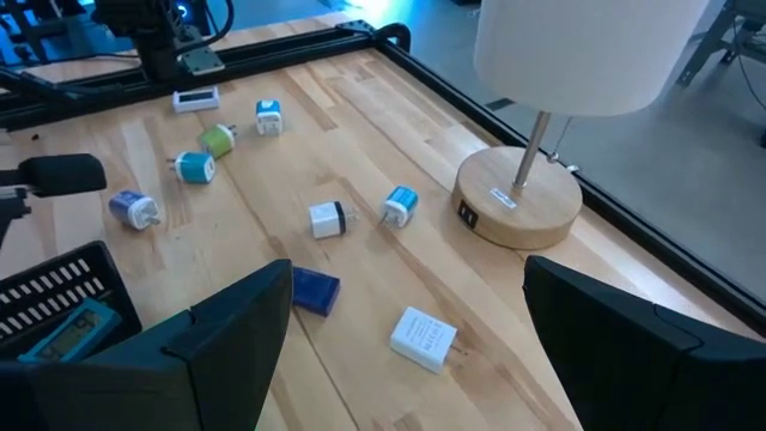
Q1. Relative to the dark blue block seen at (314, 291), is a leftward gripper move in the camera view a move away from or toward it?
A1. toward

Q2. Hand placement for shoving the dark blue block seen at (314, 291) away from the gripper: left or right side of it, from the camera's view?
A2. right

